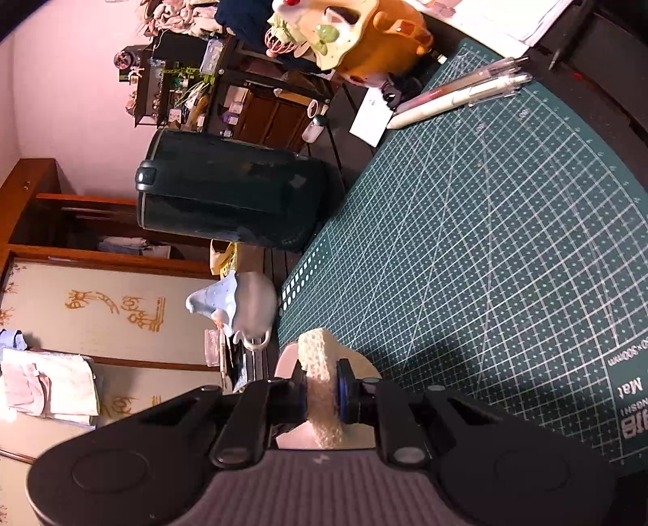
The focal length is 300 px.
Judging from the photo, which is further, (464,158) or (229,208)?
(229,208)

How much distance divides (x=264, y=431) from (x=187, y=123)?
6.992ft

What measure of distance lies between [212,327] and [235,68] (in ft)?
5.275

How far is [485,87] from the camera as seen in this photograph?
13.8 cm

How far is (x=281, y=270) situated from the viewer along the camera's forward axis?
1.601 feet

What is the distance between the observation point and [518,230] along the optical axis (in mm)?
137

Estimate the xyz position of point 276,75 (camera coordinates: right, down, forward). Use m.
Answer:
(-0.272, -1.332, 1.442)

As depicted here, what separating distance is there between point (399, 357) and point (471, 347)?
0.067 m

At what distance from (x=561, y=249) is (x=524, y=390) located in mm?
75

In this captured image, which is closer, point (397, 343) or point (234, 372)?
point (397, 343)

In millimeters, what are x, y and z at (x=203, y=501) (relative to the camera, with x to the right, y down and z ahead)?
(-20, 35, 40)

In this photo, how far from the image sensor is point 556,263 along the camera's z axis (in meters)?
0.116

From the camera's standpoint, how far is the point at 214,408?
0.245ft

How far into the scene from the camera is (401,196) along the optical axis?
0.233 meters

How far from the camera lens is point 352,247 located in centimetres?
29.6

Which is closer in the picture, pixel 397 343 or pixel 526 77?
pixel 526 77

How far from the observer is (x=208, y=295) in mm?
447

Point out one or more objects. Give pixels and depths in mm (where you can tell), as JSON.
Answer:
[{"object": "sponge", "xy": [320, 389], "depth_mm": 112}, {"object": "bowl", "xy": [365, 366]}]
